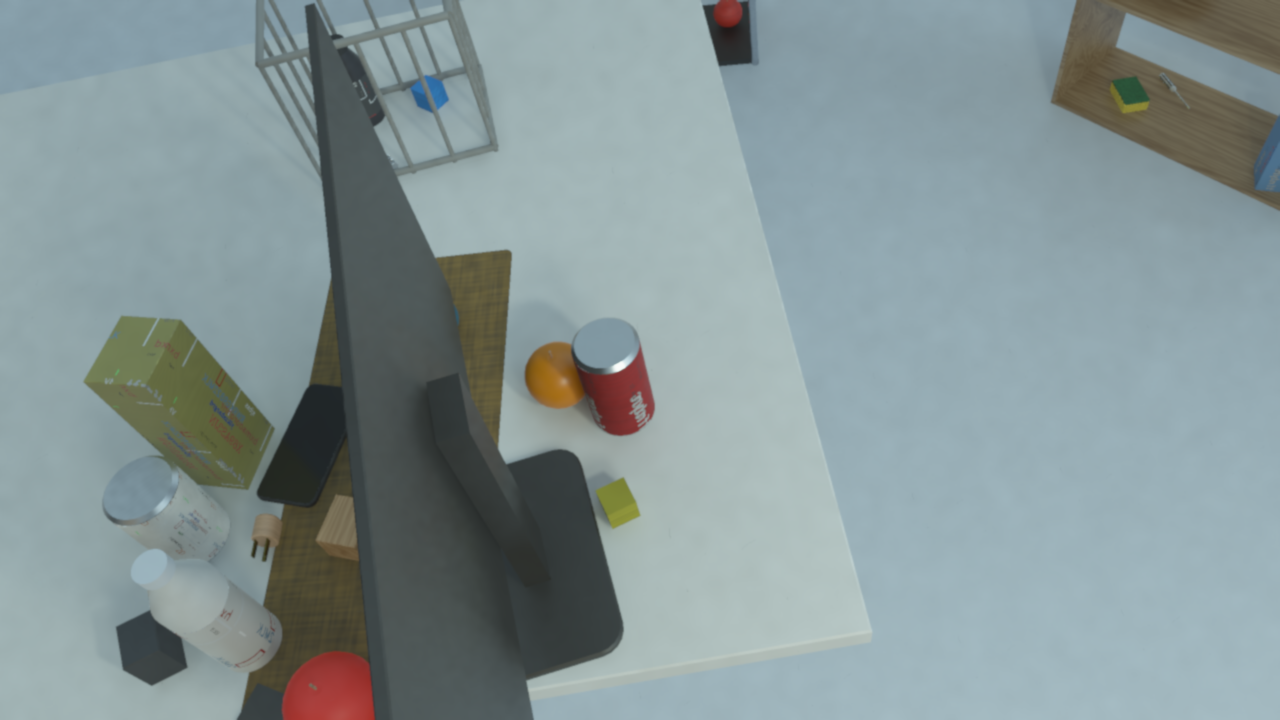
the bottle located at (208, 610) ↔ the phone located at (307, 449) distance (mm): 247
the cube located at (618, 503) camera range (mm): 933
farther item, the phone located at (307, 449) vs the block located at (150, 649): phone
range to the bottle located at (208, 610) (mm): 827
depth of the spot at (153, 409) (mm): 912
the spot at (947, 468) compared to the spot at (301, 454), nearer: spot at (301, 454)
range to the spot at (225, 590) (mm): 847
